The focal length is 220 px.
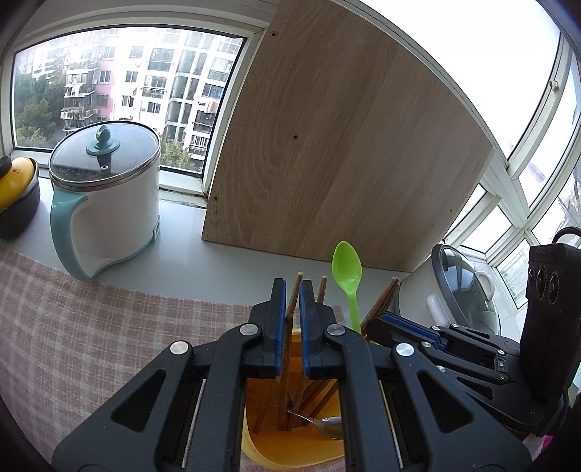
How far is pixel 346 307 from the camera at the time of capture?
38.0cm

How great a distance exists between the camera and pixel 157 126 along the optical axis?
0.334 metres

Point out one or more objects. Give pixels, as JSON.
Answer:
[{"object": "chopstick", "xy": [293, 294]}]

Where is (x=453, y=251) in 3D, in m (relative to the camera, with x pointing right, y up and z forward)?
(0.366, -0.050, 0.408)

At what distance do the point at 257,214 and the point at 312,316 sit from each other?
10.78 inches

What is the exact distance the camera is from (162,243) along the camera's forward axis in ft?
1.036

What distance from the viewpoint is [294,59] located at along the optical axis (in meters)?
0.216

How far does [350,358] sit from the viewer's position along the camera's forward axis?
63mm

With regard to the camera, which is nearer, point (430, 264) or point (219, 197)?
point (219, 197)

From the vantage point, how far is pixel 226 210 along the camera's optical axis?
0.330m

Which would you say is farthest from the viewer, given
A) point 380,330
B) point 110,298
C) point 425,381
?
point 110,298

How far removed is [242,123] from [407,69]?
256 mm

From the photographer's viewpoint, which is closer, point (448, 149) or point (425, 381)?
point (425, 381)

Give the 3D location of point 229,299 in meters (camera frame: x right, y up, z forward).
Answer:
(-0.089, -0.102, 0.304)

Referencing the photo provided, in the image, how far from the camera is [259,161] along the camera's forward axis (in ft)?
0.967

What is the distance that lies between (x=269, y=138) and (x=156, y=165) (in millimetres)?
153

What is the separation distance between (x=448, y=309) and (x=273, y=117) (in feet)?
1.255

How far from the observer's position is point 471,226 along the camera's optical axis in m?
0.677
